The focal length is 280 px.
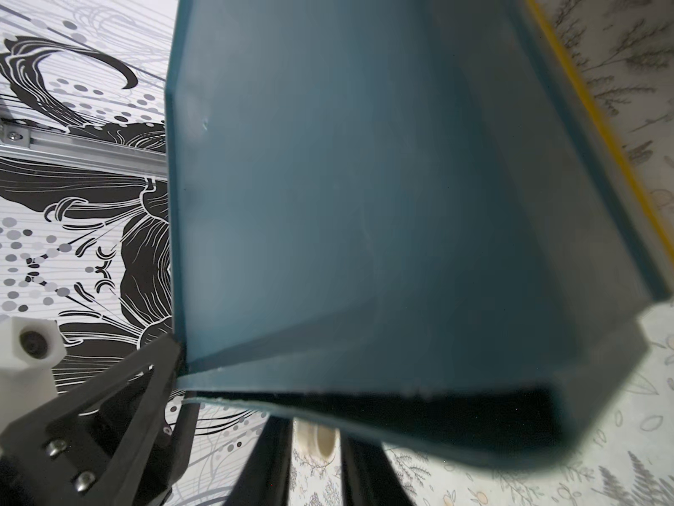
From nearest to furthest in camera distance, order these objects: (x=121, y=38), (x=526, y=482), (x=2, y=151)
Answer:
(x=526, y=482) → (x=121, y=38) → (x=2, y=151)

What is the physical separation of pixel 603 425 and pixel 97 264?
63.4 centimetres

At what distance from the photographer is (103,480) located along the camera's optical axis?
0.393 feet

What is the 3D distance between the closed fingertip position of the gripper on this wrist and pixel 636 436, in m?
0.209

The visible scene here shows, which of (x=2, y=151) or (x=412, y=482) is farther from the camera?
(x=2, y=151)

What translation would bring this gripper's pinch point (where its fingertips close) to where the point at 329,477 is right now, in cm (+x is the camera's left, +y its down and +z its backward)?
(0.6, 25.1, -31.2)

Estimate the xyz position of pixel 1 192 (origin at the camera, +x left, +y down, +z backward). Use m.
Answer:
(0.503, -0.084, -0.383)

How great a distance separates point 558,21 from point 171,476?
385 millimetres

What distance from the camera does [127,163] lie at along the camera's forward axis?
46.5cm

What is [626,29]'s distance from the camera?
0.187 m

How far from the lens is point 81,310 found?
1.407ft

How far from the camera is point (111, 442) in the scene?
13.9cm

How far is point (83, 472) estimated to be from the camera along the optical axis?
0.121 meters

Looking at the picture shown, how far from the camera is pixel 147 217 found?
19.76 inches

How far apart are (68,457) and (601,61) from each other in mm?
367

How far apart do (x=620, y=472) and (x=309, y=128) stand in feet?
0.865

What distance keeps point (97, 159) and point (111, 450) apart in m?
0.477

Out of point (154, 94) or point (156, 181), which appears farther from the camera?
point (156, 181)

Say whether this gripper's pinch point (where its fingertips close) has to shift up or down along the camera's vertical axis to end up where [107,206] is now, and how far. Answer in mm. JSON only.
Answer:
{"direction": "up", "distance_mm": 127}

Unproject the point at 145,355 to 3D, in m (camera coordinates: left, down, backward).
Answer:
(0.106, 0.052, -0.148)

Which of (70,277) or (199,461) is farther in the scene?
(199,461)

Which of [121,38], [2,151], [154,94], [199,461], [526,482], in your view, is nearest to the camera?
[526,482]

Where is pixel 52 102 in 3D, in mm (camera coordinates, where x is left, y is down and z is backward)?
(377, -185, -344)

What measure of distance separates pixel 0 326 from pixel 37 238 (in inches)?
14.28

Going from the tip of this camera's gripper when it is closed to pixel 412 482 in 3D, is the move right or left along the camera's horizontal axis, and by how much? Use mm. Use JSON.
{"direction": "right", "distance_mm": 83}

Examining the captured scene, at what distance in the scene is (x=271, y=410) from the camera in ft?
0.266

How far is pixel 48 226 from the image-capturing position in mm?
412
